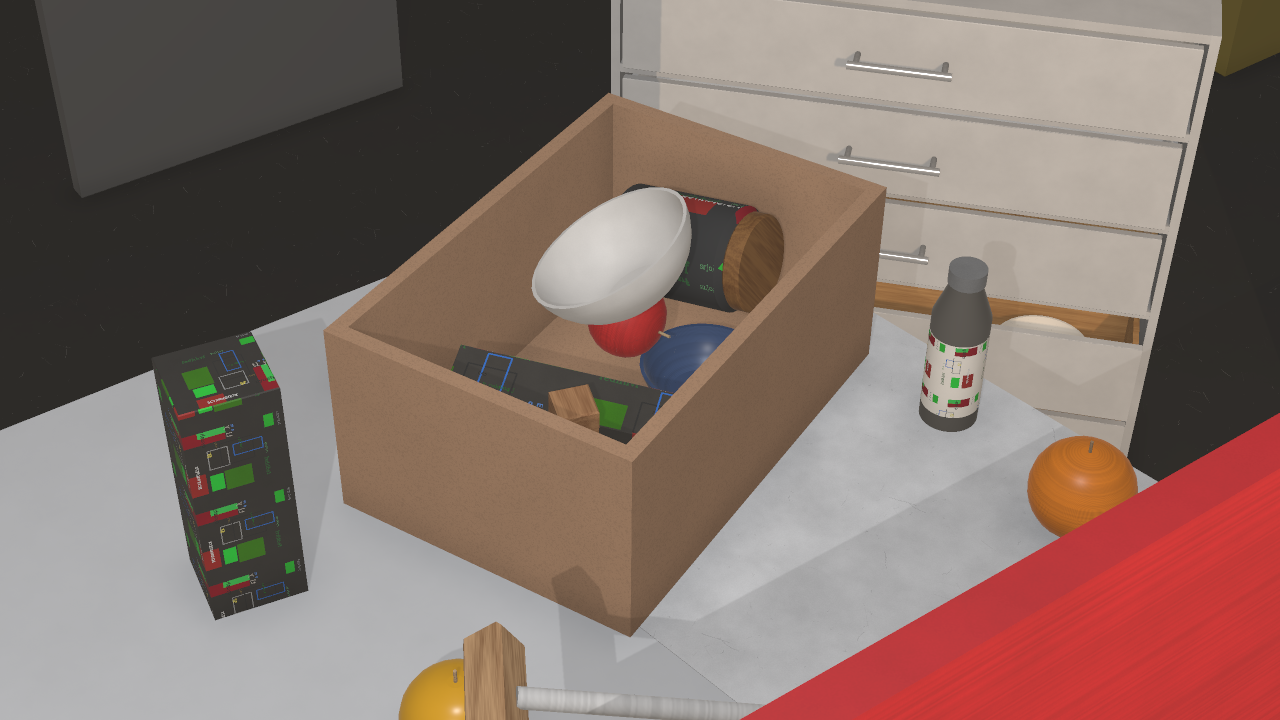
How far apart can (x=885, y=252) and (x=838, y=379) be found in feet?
3.427

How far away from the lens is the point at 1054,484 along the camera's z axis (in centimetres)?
145.0

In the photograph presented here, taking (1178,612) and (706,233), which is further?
(706,233)

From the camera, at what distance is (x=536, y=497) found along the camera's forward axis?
1.378 meters

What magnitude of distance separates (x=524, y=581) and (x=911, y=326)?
132.7 centimetres

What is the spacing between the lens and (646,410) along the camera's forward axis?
144.8 cm

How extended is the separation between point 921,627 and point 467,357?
34.20 inches

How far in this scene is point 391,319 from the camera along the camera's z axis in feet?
4.778

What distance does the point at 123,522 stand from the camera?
4.906 feet

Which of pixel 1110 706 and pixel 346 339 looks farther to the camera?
pixel 346 339

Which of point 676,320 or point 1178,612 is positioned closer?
point 1178,612

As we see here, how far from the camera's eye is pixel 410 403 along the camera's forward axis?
4.583 ft

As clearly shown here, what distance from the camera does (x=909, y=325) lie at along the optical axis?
2.671 meters

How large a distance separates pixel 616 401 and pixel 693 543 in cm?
11.9

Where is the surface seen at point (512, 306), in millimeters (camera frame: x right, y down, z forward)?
(-105, -44, 1613)

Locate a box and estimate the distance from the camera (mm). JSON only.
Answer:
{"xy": [232, 472], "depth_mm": 1343}

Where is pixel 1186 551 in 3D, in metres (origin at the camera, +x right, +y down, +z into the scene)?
(0.191, 0.067, 0.686)

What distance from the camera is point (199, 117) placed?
3397mm
